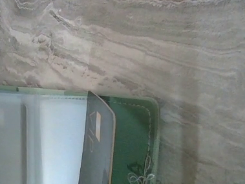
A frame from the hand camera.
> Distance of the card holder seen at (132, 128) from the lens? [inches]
Around 4.4 in.
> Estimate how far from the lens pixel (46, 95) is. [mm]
Around 148 mm.
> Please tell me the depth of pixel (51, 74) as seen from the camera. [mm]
Around 148 mm.
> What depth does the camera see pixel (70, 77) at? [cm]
Around 13.9 cm.
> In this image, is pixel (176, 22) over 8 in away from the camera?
Nope.
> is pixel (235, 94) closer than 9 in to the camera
Yep.
